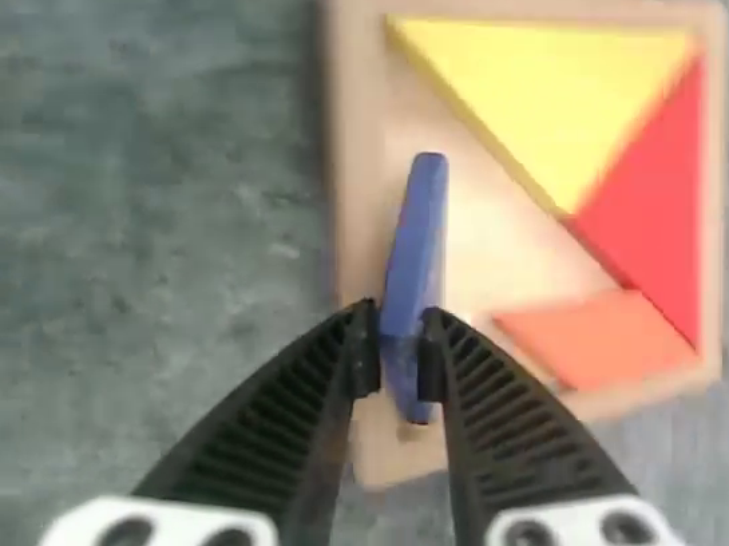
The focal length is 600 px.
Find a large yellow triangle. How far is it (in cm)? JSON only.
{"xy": [554, 99], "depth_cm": 15.5}
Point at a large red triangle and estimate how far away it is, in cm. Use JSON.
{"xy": [637, 224], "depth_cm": 17.2}
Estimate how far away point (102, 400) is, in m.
0.12
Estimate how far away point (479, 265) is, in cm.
15.9
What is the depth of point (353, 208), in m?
0.14
